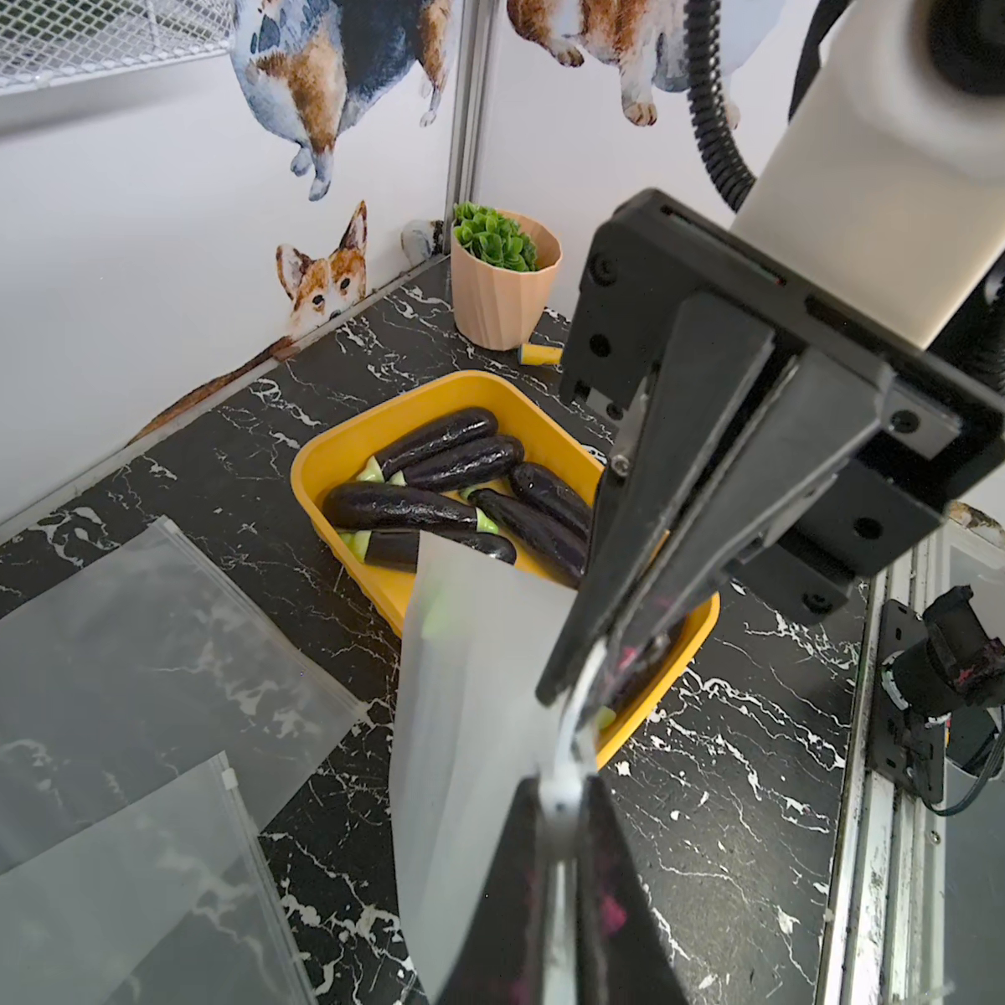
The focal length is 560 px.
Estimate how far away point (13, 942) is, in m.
0.320
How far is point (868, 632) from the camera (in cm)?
61.1
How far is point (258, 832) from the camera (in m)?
0.378
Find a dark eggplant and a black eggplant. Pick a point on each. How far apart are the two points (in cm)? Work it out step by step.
Dark eggplant: at (473, 424), depth ~ 58.8 cm
Black eggplant: at (361, 504), depth ~ 50.2 cm
Difference in the image plane ~ 11.5 cm
Depth difference = 58.8 - 50.2 = 8.6 cm
Distance = sqrt(difference in the image plane**2 + depth difference**2) = sqrt(11.5**2 + 8.6**2) = 14.4 cm
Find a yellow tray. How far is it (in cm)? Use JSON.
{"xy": [333, 455], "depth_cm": 50.7}
